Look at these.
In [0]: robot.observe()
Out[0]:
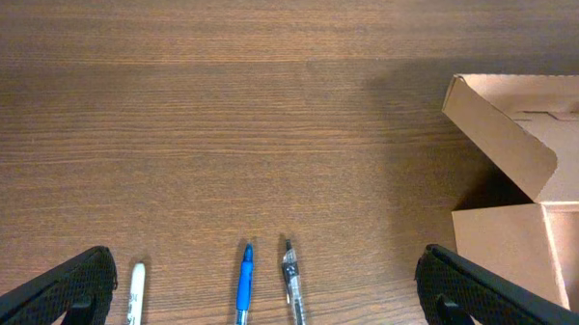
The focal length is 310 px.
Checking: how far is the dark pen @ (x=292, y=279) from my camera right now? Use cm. 28.6cm
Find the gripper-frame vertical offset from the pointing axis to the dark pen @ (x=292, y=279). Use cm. down: 15.8cm
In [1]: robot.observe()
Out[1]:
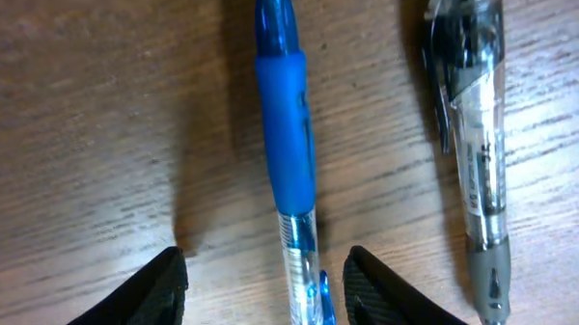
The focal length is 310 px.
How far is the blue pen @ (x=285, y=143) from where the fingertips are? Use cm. 4.2cm
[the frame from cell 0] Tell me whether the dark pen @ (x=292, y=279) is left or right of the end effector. right
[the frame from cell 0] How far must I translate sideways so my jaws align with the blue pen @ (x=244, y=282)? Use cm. left: 2.4cm
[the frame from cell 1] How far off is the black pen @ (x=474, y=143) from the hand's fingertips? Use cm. 6.5cm
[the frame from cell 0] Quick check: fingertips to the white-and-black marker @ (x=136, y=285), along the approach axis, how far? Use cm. 12.5cm
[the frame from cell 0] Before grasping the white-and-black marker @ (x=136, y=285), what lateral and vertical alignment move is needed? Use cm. left: 12.0cm; down: 15.6cm
